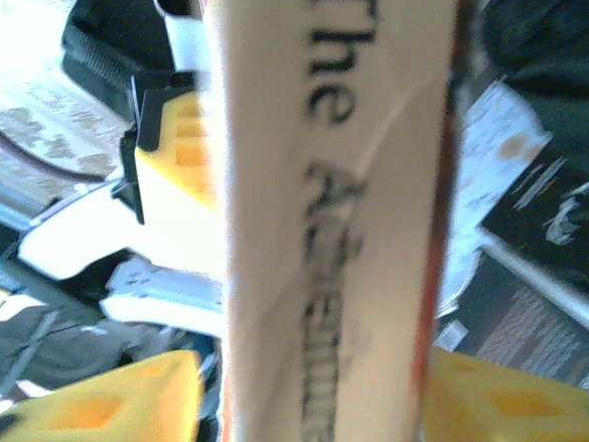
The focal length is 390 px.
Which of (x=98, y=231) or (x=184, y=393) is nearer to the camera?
(x=184, y=393)

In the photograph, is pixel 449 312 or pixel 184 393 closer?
pixel 184 393

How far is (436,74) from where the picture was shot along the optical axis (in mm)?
46

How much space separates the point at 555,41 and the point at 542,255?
19.1cm

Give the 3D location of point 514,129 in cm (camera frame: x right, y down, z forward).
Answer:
(28.5, -11.8, 49.8)

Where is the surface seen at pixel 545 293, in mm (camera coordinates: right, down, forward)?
(221, 64, 340)

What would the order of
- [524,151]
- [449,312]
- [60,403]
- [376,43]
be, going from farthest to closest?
[524,151], [449,312], [60,403], [376,43]

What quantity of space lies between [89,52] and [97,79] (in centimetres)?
1.6

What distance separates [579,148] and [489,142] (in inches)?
8.15

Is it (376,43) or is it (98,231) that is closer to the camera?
(376,43)

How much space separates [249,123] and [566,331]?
36.3 centimetres

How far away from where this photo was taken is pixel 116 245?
1.109ft

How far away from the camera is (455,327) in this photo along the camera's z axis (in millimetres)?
409

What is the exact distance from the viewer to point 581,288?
1.030ft

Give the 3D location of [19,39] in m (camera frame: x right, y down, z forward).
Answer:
(-0.400, -0.264, 0.568)

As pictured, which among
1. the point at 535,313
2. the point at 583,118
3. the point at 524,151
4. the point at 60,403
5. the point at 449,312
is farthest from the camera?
the point at 524,151

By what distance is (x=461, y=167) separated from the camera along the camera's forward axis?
0.55 m

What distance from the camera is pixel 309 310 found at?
50 mm

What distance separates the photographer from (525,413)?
0.228 ft

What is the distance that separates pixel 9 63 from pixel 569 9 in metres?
0.72

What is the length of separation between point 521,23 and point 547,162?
144 millimetres

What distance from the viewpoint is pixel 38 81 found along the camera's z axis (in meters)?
0.60

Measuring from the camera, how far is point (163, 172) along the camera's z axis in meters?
0.10
